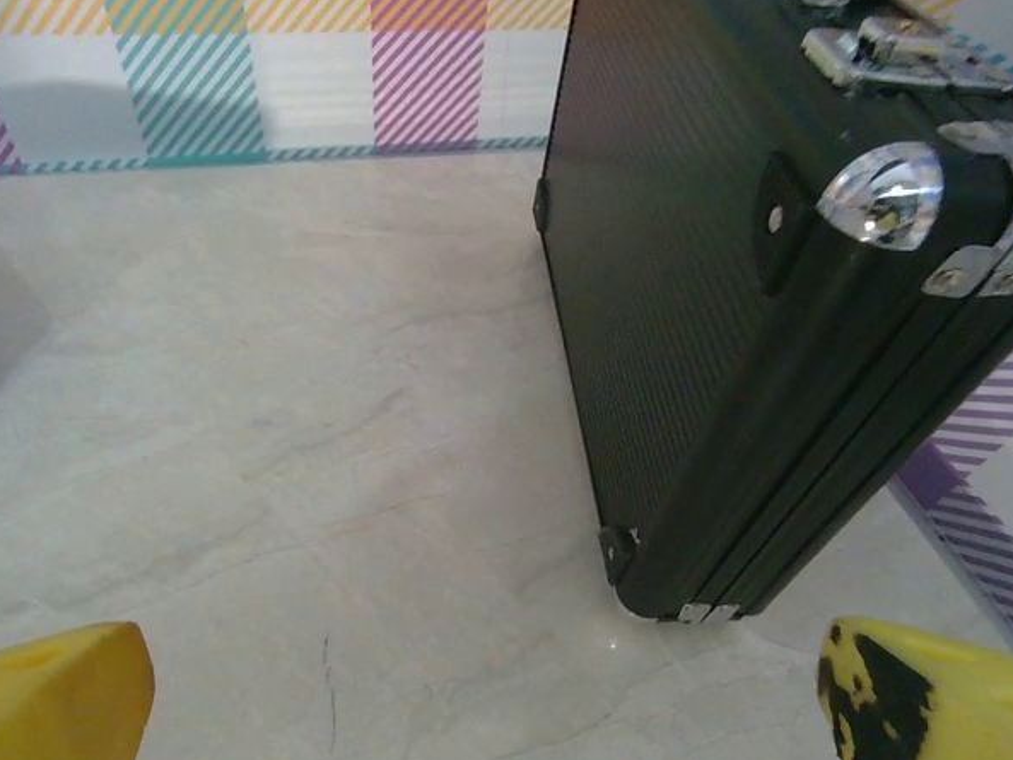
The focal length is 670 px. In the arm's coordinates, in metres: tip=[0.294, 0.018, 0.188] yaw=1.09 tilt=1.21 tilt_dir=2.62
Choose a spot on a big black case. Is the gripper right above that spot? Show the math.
Big black case: pixel (738, 282)
Where the gripper would land: below the image
Error right in the image ≈ 0.068 m
Error up in the image ≈ 0.103 m
Image right, in the arm's axes = (cos(yaw), sin(yaw)) = (cos(1.09), sin(1.09)) = (0.462, 0.887)
Image up, in the arm's axes = (-sin(yaw), cos(yaw)) = (-0.887, 0.462)
Move = error right * image right + error up * image up = 0.068 * (0.462, 0.887) + 0.103 * (-0.887, 0.462) = (-0.060, 0.108) m
New position = tip + move = (0.294, 0.018) + (-0.060, 0.108) = (0.234, 0.126) m
Distance to move = sqrt((-0.060)^2 + 0.108^2) = 0.124 m
Lined up (within 0.02 m)? 0.124 >= 0.02, so no
